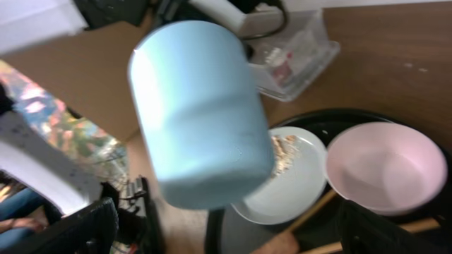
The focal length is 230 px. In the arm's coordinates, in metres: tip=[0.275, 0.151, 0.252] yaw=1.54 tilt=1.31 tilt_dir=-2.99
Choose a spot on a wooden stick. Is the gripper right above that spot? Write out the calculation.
Wooden stick: pixel (427, 224)
Going straight down, the gripper lands: below the picture
Gap right in the picture ≈ 0.097 m
Gap up in the picture ≈ 0.067 m
Picture right, in the arm's axes = (cos(yaw), sin(yaw)) = (cos(1.54), sin(1.54)) = (0.031, 1.000)
Picture up, in the arm's axes = (-sin(yaw), cos(yaw)) = (-1.000, 0.031)
Move = gap right × picture right + gap up × picture up = 0.097 × (0.031, 1.000) + 0.067 × (-1.000, 0.031) = (-0.064, 0.099) m
New position = tip + move = (0.275, 0.151) + (-0.064, 0.099) = (0.211, 0.250) m
Distance to move = √((-0.064)² + 0.099²) = 0.118 m
Lined up (within 0.02 m)? 0.118 ≥ 0.02, so no
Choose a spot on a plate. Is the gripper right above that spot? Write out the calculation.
Plate: pixel (287, 194)
Going straight down, the gripper lands: below the picture
Gap right in the picture ≈ -0.052 m
Gap up in the picture ≈ 0.155 m
Picture right, in the arm's axes = (cos(yaw), sin(yaw)) = (cos(1.54), sin(1.54)) = (0.031, 1.000)
Picture up, in the arm's axes = (-sin(yaw), cos(yaw)) = (-1.000, 0.031)
Move = gap right × picture right + gap up × picture up = -0.052 × (0.031, 1.000) + 0.155 × (-1.000, 0.031) = (-0.157, -0.047) m
New position = tip + move = (0.275, 0.151) + (-0.157, -0.047) = (0.118, 0.104) m
Distance to move = √((-0.157)² + (-0.047)²) = 0.164 m
Lined up (within 0.02 m)? 0.164 ≥ 0.02, so no
